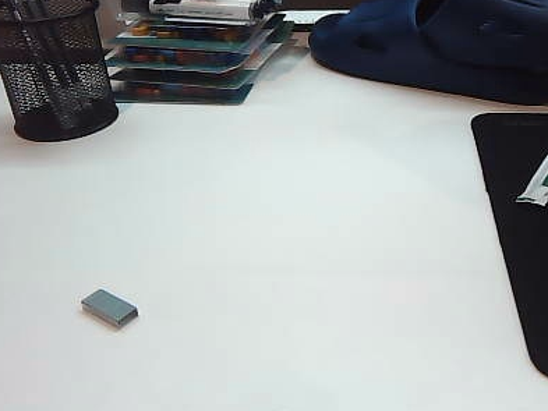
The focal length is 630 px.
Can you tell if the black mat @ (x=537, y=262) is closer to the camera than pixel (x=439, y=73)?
Yes.

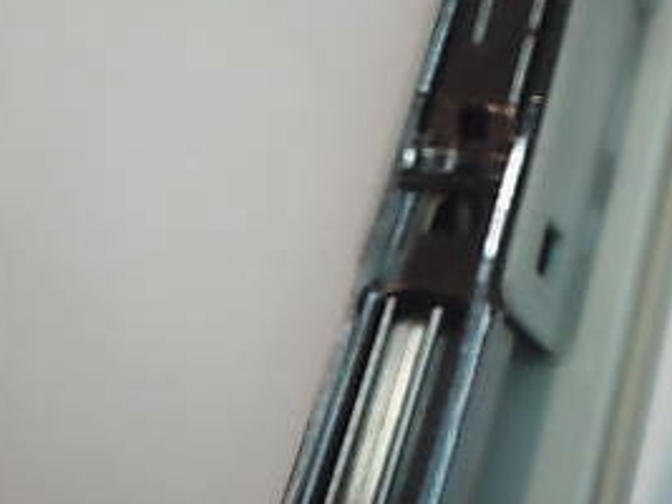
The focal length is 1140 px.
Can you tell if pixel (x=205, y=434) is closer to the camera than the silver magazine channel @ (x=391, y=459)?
No.

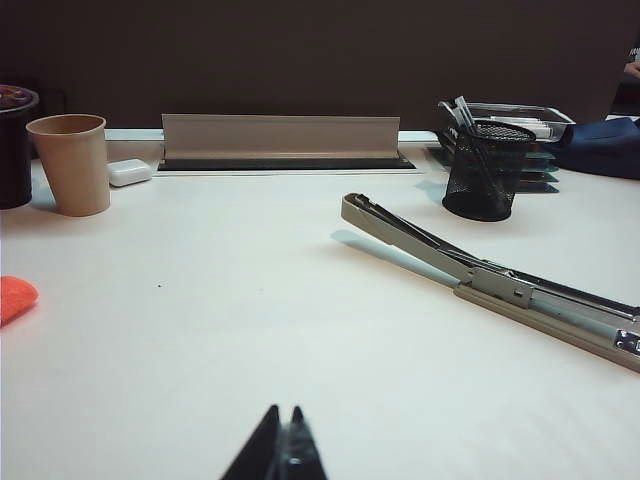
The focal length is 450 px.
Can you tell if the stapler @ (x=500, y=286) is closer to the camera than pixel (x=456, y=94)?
Yes.

